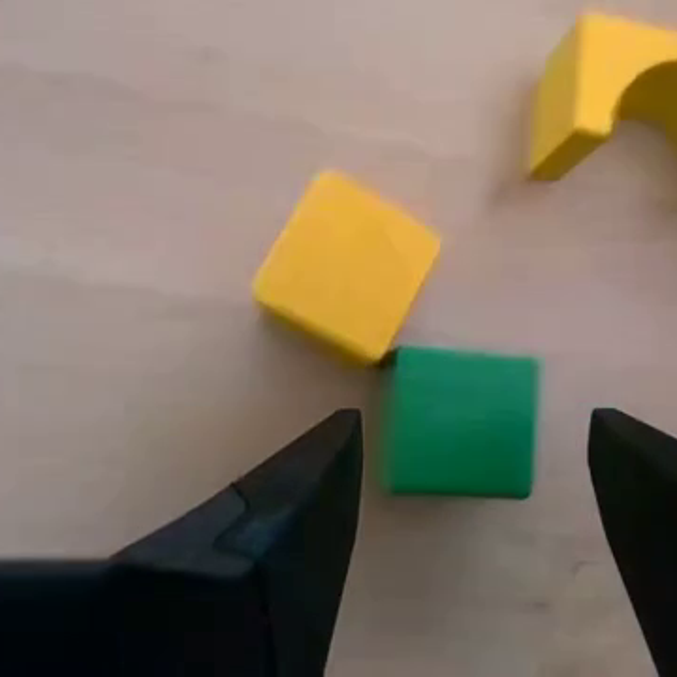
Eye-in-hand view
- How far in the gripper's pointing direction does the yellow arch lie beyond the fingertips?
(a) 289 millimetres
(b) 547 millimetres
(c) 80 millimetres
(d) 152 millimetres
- c
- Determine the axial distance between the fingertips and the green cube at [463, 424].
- 20 millimetres
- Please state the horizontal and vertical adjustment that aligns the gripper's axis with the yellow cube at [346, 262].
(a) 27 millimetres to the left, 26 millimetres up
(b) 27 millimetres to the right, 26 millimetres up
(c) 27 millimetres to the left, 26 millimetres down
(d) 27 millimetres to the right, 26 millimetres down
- a
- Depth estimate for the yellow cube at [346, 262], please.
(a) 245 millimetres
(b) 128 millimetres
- b
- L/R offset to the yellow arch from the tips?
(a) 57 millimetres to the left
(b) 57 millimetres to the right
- b
